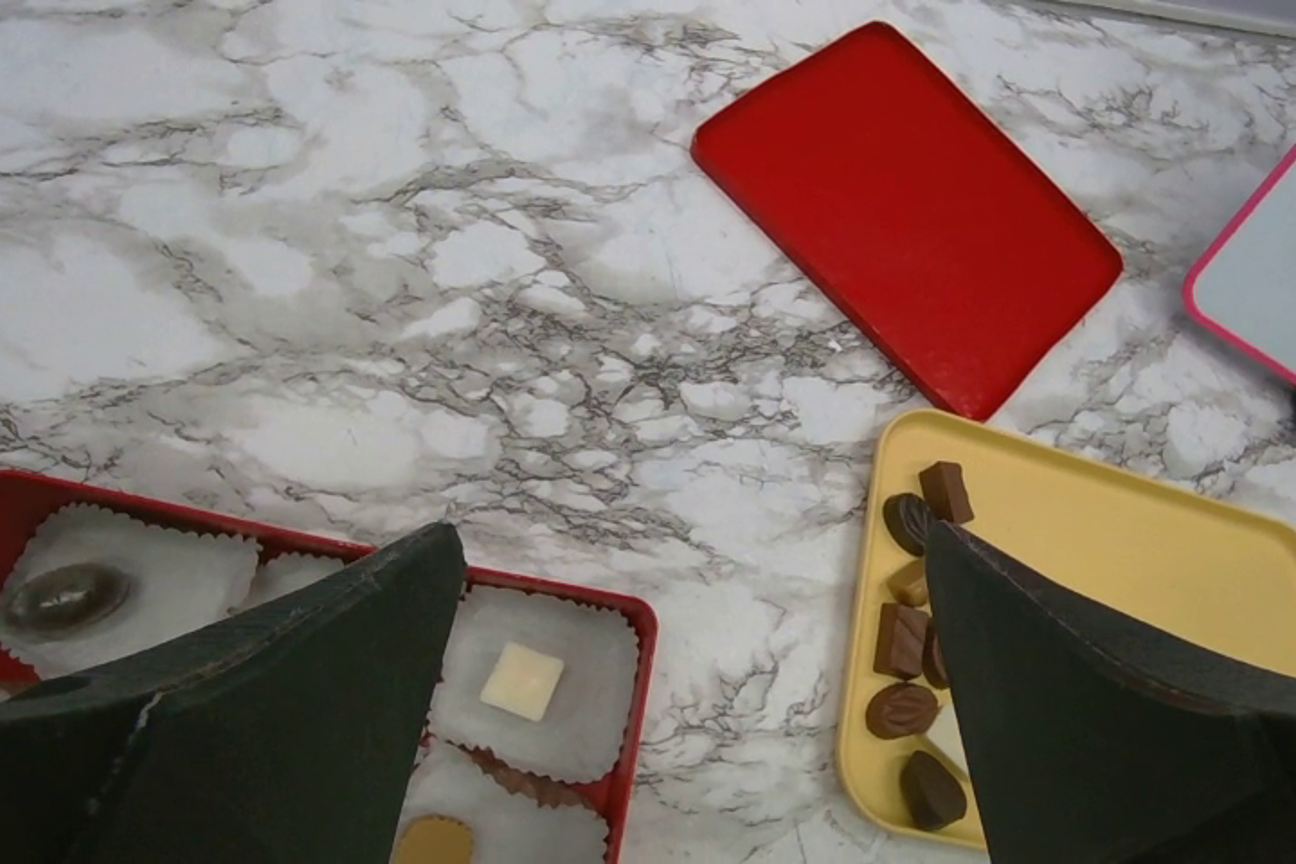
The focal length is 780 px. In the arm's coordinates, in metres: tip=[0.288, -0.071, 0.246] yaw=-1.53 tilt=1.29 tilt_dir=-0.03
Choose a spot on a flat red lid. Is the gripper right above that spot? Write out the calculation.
Flat red lid: pixel (902, 216)
Going straight down, the gripper lands at: (581, 675)
Error right in the image ≈ 0.185 m
Error up in the image ≈ 0.291 m
Image right, in the arm's axes = (cos(yaw), sin(yaw)) = (cos(-1.53), sin(-1.53)) = (0.041, -0.999)
Image up, in the arm's axes = (-sin(yaw), cos(yaw)) = (0.999, 0.041)
Move = error right * image right + error up * image up = 0.185 * (0.041, -0.999) + 0.291 * (0.999, 0.041) = (0.298, -0.173) m
Goal = tip + move = (0.288, -0.071) + (0.298, -0.173) = (0.586, -0.244) m
Length of the move = sqrt(0.298^2 + (-0.173)^2) = 0.345 m
Lined up (within 0.02 m)? 0.345 >= 0.02, so no
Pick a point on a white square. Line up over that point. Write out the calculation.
White square: pixel (522, 681)
Going straight down, the gripper lands at: (581, 675)
Error right in the image ≈ -0.025 m
Error up in the image ≈ -0.003 m
Image right, in the arm's axes = (cos(yaw), sin(yaw)) = (cos(-1.53), sin(-1.53)) = (0.041, -0.999)
Image up, in the arm's axes = (-sin(yaw), cos(yaw)) = (0.999, 0.041)
Move = error right * image right + error up * image up = -0.025 * (0.041, -0.999) + (-0.003) * (0.999, 0.041) = (-0.004, 0.025) m
Goal = tip + move = (0.288, -0.071) + (-0.004, 0.025) = (0.284, -0.046) m
Length of the move = sqrt((-0.004)^2 + 0.025^2) = 0.025 m
Lined up already (within 0.02 m)? 0.025 >= 0.02, so no
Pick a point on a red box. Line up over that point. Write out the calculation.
Red box: pixel (636, 612)
Going straight down, the gripper lands at: (581, 675)
Error right in the image ≈ 0.020 m
Error up in the image ≈ 0.024 m
Image right, in the arm's axes = (cos(yaw), sin(yaw)) = (cos(-1.53), sin(-1.53)) = (0.041, -0.999)
Image up, in the arm's axes = (-sin(yaw), cos(yaw)) = (0.999, 0.041)
Move = error right * image right + error up * image up = 0.020 * (0.041, -0.999) + 0.024 * (0.999, 0.041) = (0.025, -0.019) m
Goal = tip + move = (0.288, -0.071) + (0.025, -0.019) = (0.313, -0.090) m
Length of the move = sqrt(0.025^2 + (-0.019)^2) = 0.031 m
Lined up already (within 0.02 m)? 0.031 >= 0.02, so no
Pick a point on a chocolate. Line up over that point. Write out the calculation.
Chocolate: pixel (902, 639)
Going straight down, the gripper lands at: (581, 675)
Error right in the image ≈ 0.156 m
Error up in the image ≈ 0.022 m
Image right, in the arm's axes = (cos(yaw), sin(yaw)) = (cos(-1.53), sin(-1.53)) = (0.041, -0.999)
Image up, in the arm's axes = (-sin(yaw), cos(yaw)) = (0.999, 0.041)
Move = error right * image right + error up * image up = 0.156 * (0.041, -0.999) + 0.022 * (0.999, 0.041) = (0.028, -0.155) m
Goal = tip + move = (0.288, -0.071) + (0.028, -0.155) = (0.316, -0.226) m
Length of the move = sqrt(0.028^2 + (-0.155)^2) = 0.158 m
Lined up already (within 0.02 m)? 0.158 >= 0.02, so no
